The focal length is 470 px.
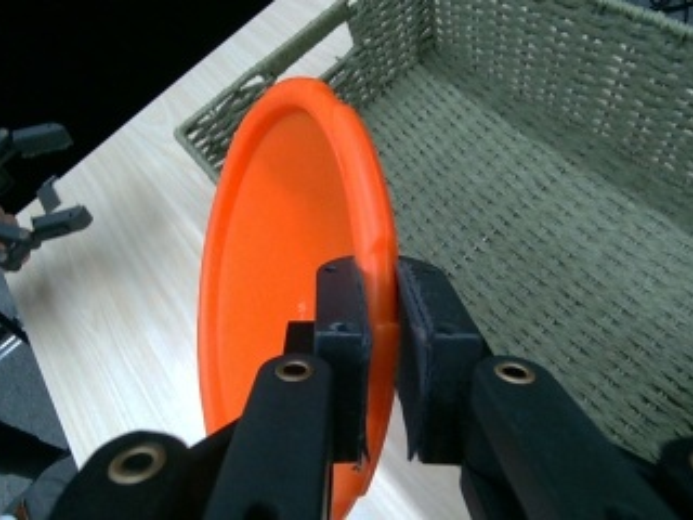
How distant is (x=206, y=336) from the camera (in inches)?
9.47

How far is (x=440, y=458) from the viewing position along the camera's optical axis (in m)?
0.079

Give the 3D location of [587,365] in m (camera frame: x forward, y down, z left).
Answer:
(0.319, 0.070, -0.161)

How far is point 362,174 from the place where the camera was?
109 millimetres

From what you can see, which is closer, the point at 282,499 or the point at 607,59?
the point at 282,499

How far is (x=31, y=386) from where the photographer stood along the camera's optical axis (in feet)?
4.231

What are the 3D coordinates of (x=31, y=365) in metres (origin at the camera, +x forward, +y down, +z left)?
(1.316, 0.304, 0.910)

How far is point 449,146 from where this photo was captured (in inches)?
16.55

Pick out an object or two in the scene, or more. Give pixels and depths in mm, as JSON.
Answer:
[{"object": "woven floor", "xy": [564, 237], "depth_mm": 360}]

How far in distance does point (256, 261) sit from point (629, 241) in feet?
0.906

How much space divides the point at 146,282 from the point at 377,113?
280 mm

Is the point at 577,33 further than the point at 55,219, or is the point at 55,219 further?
the point at 55,219

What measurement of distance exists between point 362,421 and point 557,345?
0.290 metres

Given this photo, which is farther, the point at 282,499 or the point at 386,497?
the point at 386,497

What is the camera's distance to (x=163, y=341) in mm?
422

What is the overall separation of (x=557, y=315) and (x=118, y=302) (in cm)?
39.3

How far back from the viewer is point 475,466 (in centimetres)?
7.2

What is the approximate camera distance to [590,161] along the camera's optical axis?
377mm
